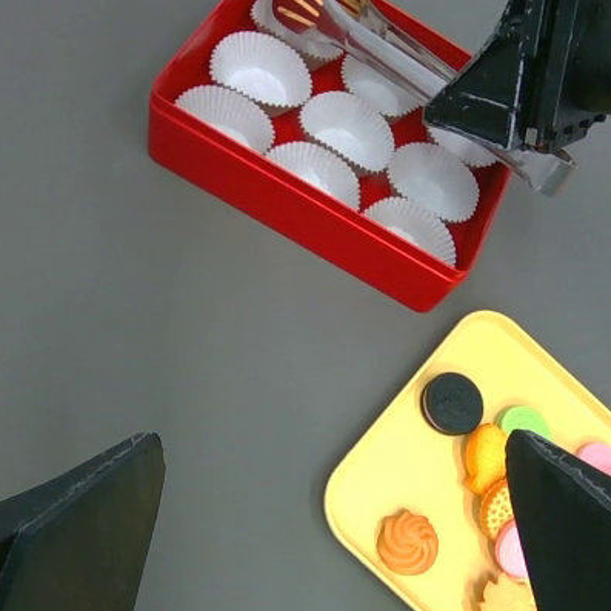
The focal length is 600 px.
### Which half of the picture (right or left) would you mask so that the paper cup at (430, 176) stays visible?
left

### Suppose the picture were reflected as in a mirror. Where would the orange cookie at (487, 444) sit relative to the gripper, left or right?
left

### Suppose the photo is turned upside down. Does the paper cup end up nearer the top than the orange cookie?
no

